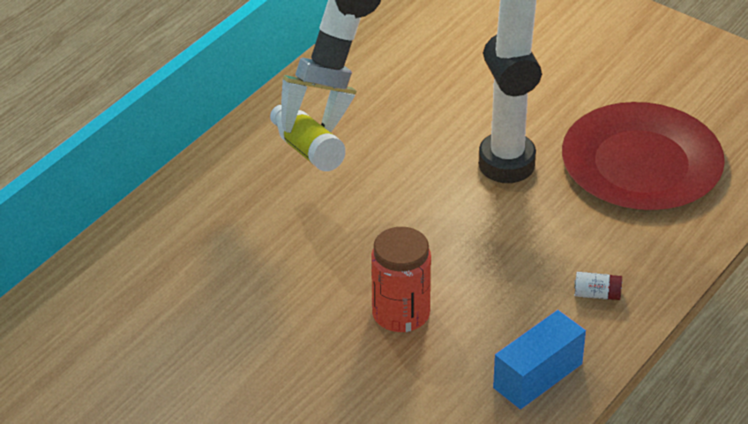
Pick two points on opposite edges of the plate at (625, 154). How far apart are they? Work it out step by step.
Actual size ≈ 23.3 cm
Edges: (561, 150), (724, 161)
Apparent size = √((724 - 561)² + (161 - 150)²) = 163 px
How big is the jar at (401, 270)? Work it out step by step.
Actual size ≈ 14.2 cm
Edges: (401, 226), (401, 331)
Apparent size = 331 - 226 = 105 px
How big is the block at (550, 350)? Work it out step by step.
Actual size ≈ 13.4 cm
Edges: (497, 390), (582, 327)
Apparent size = √((582 - 497)² + (390 - 327)²) = 106 px
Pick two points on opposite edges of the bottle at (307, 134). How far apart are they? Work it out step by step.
Actual size ≈ 4.6 cm
Edges: (296, 149), (317, 123)
Apparent size = √((317 - 296)² + (149 - 123)²) = 33 px
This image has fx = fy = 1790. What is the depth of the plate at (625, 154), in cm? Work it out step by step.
Depth = focal length · actual size / apparent size = 1790 · 23.3 / 163 = 255.9 cm
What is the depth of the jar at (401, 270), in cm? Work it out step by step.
Depth = focal length · actual size / apparent size = 1790 · 14.2 / 105 = 242.1 cm
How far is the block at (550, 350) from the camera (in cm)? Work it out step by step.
Depth = focal length · actual size / apparent size = 1790 · 13.4 / 106 = 226.3 cm
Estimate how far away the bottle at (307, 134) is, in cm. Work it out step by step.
Depth = focal length · actual size / apparent size = 1790 · 4.6 / 33 = 249.5 cm
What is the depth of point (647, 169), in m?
2.584
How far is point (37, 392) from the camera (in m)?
2.294
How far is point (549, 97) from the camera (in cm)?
270.8
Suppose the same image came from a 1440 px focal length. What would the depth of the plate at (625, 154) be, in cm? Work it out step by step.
Depth = focal length · actual size / apparent size = 1440 · 23.3 / 163 = 205.8 cm
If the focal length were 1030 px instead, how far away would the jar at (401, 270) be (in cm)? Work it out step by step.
Depth = focal length · actual size / apparent size = 1030 · 14.2 / 105 = 139.3 cm
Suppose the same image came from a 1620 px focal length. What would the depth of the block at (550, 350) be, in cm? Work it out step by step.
Depth = focal length · actual size / apparent size = 1620 · 13.4 / 106 = 204.8 cm
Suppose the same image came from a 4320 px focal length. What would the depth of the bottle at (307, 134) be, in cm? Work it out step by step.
Depth = focal length · actual size / apparent size = 4320 · 4.6 / 33 = 602.2 cm
